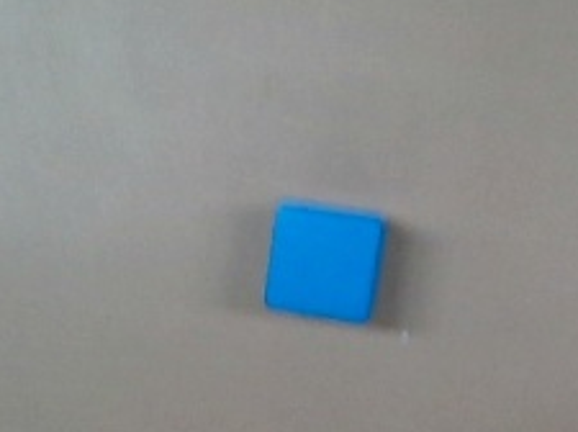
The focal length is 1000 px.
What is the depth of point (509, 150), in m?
0.494
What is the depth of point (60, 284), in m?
0.513
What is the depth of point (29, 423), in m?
0.524
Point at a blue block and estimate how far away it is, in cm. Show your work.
Pixel: (324, 245)
Endpoints: (315, 317), (333, 206)
Size in the image = sqrt((333 - 315)^2 + (317 - 206)^2) = 112 px
Actual size: about 5.4 cm
Distance = focal length * actual size / size in the image = 1000 * 5.4 / 112 = 48.2 cm
